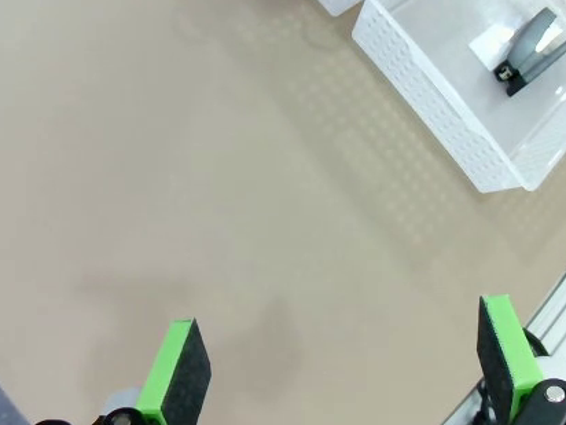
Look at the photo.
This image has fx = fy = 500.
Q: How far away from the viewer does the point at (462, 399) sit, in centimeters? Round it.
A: 40 centimeters
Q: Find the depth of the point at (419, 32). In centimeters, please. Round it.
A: 45 centimeters
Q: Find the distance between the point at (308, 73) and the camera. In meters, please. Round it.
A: 0.42 meters
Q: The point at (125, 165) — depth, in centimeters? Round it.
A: 38 centimeters
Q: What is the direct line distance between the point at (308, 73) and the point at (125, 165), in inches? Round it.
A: 7 inches
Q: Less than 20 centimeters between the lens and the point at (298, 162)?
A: no
